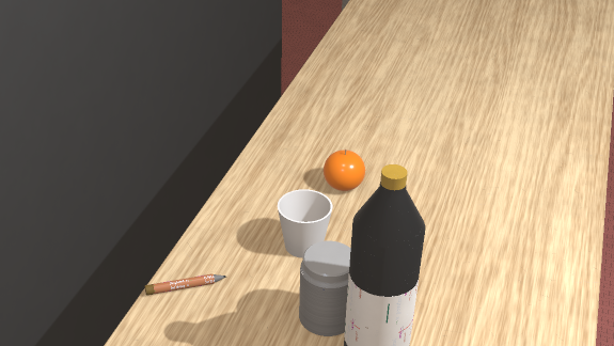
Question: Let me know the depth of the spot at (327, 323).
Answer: 1.17 metres

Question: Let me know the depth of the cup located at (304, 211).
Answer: 1.35 metres

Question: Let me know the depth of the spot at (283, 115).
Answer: 1.67 metres

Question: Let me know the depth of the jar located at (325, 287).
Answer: 1.13 metres

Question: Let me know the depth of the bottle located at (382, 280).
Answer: 1.02 metres

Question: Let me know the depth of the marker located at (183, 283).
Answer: 1.25 metres

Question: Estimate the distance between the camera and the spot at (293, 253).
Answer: 1.32 metres

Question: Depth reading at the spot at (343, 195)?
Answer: 1.46 metres

